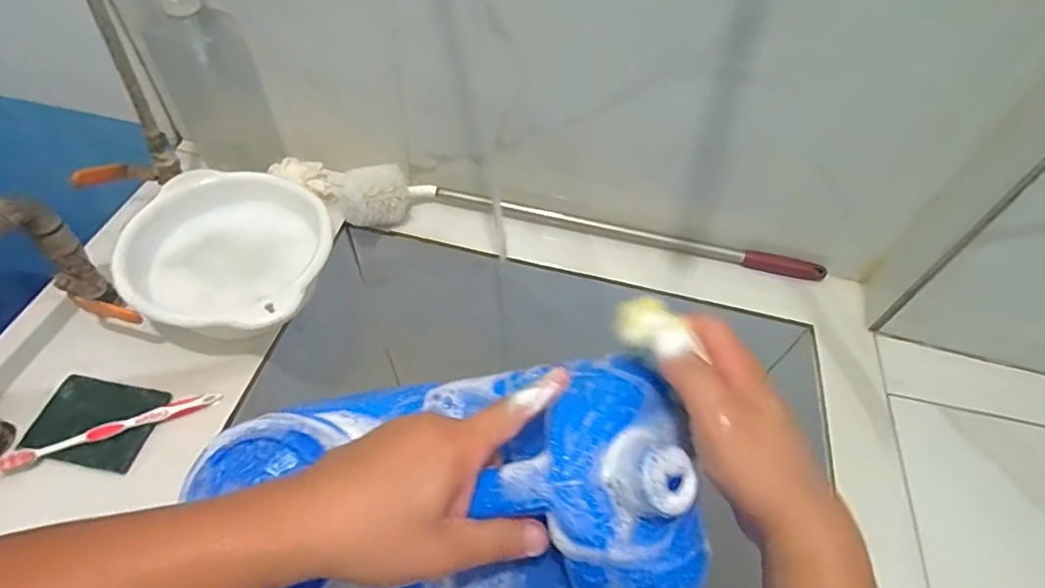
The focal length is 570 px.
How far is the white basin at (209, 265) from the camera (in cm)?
59.7
